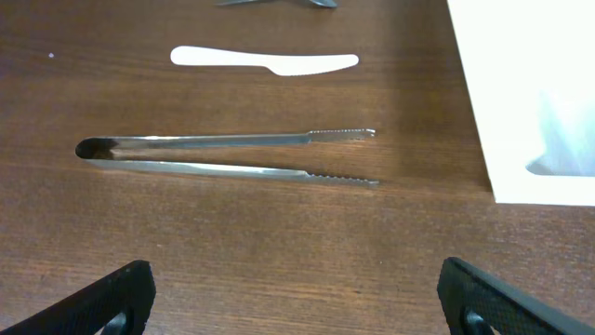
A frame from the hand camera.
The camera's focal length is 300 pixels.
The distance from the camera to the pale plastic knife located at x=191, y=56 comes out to 28.9 cm.
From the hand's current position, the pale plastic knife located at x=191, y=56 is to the left.
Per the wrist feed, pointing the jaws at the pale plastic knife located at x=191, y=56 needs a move up.
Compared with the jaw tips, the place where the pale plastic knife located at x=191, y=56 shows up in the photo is higher.
